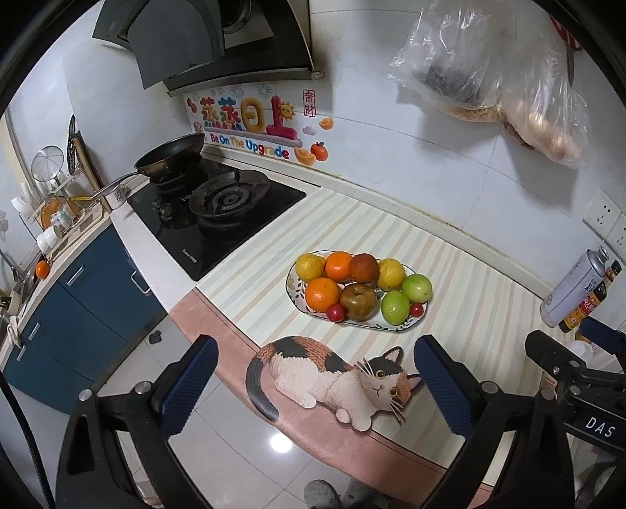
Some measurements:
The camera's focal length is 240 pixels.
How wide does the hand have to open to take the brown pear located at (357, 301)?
That'd be about 5.9 cm.
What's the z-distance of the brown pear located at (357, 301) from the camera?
38.6 cm, roughly.
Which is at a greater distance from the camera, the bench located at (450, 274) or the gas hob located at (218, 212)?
The gas hob is more distant.
